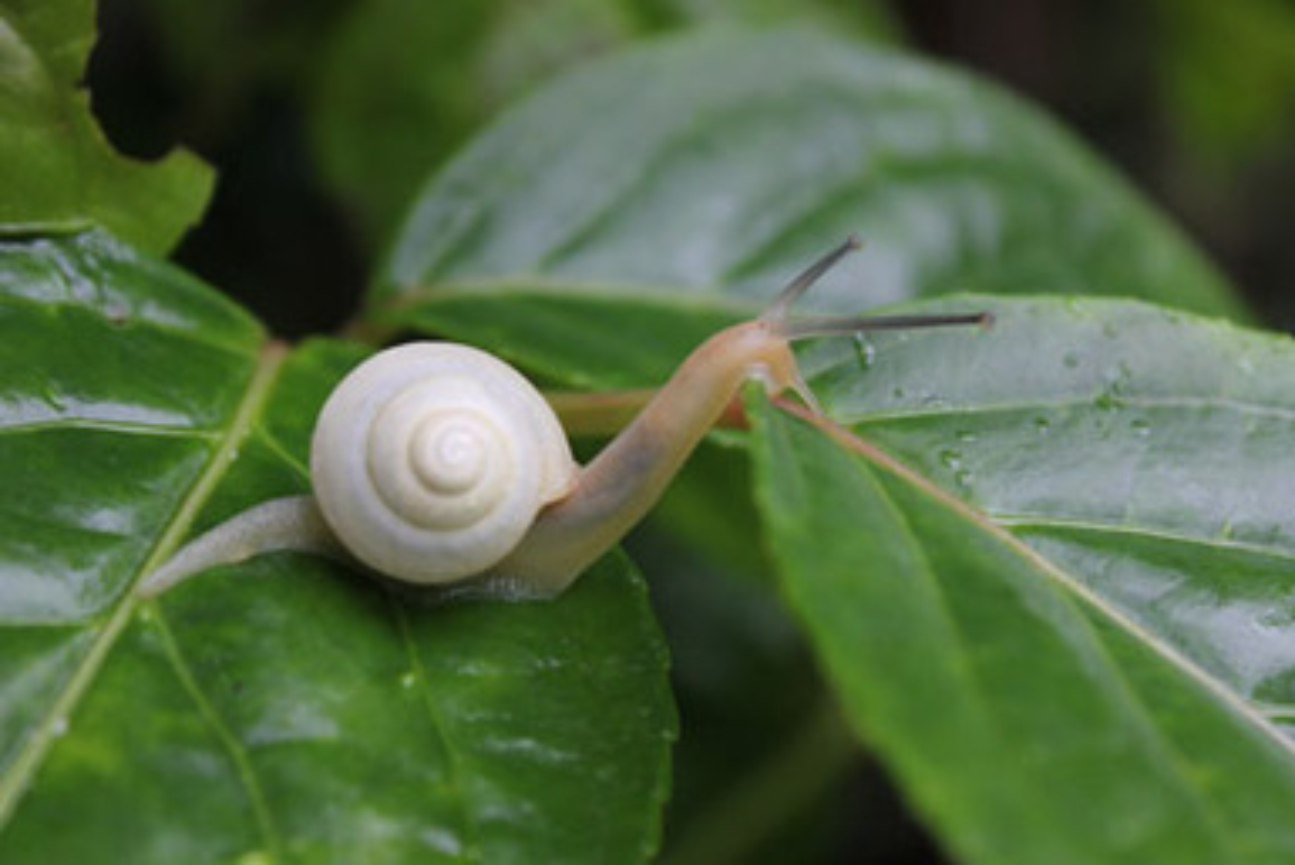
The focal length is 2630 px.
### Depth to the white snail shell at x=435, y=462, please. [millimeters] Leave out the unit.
154

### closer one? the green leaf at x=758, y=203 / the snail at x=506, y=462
snail

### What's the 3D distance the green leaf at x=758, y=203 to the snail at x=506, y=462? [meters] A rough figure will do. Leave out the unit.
0.06

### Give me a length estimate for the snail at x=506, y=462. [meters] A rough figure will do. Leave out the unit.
0.05

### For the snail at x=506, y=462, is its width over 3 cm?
no

